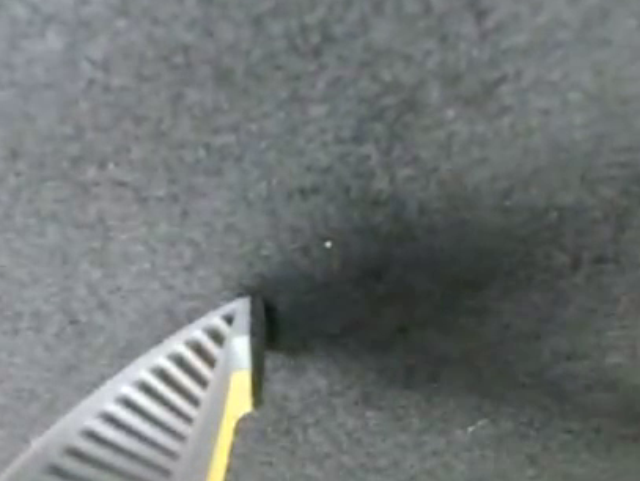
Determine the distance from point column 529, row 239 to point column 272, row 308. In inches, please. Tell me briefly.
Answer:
It's about 1.6 in.
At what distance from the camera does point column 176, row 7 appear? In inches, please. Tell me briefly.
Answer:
It's about 3.2 in away.
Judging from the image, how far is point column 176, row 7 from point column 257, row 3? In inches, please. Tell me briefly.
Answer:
Looks like 0.4 in.
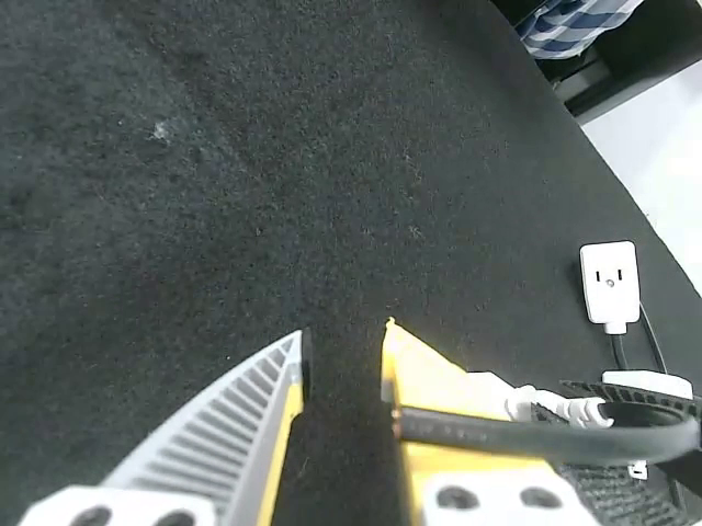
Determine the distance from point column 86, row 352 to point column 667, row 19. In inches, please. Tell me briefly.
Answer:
It's about 56.2 in.
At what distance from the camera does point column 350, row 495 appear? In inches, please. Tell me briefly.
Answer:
It's about 7.1 in away.
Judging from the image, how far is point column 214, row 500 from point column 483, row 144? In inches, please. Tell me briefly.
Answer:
Looks like 10.5 in.
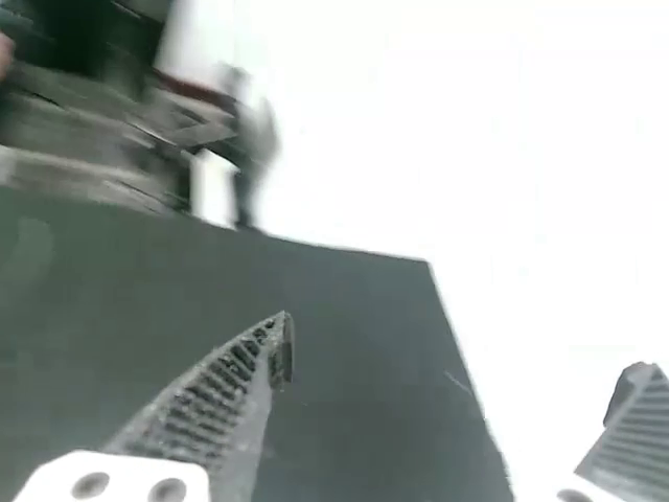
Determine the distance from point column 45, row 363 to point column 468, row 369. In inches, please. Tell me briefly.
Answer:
It's about 15.9 in.
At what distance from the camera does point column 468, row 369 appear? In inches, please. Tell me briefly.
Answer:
It's about 20.5 in away.
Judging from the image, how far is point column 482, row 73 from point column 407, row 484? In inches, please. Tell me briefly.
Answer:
Looks like 17.3 in.
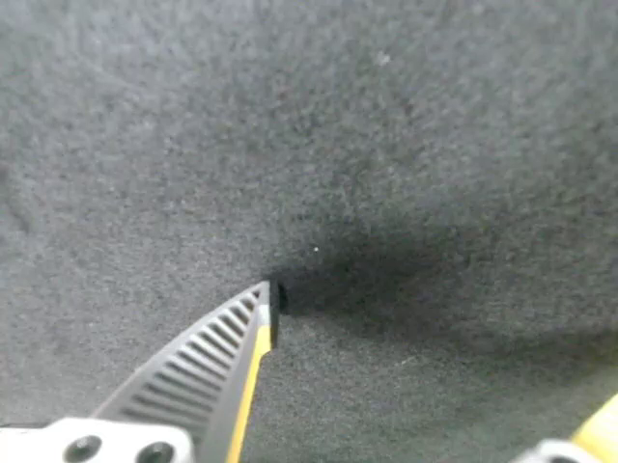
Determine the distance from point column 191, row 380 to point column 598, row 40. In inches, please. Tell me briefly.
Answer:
It's about 3.6 in.
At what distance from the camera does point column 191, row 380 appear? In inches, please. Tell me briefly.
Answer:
It's about 3.4 in away.
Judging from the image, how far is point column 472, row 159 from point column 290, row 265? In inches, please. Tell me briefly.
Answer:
Looks like 1.9 in.
